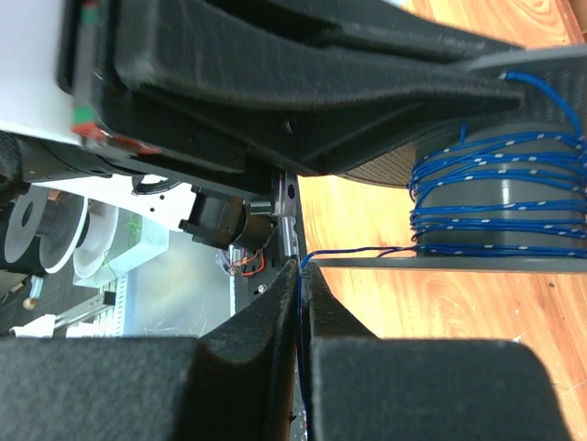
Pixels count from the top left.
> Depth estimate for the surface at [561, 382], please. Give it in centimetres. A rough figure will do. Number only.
32
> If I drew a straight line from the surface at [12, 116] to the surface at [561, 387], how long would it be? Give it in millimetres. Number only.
402
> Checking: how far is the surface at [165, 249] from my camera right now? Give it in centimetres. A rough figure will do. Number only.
81
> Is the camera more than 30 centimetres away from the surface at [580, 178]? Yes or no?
no
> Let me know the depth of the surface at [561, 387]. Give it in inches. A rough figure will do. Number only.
12
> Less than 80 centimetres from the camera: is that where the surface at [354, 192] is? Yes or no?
yes
